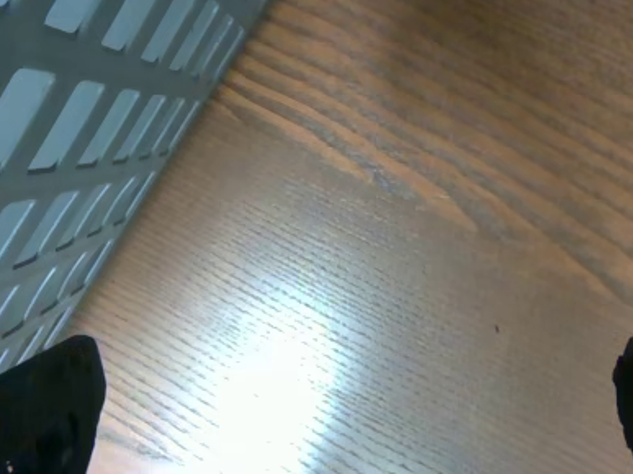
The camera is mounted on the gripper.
Tell me the sideways offset of the grey basket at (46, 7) relative to the end effector. Tell me briefly. -> Should be 59 millimetres to the left.
How far is the grey basket beyond where the jaws currently end, along the gripper axis? Answer in a sentence. -> That'd be 36 millimetres.
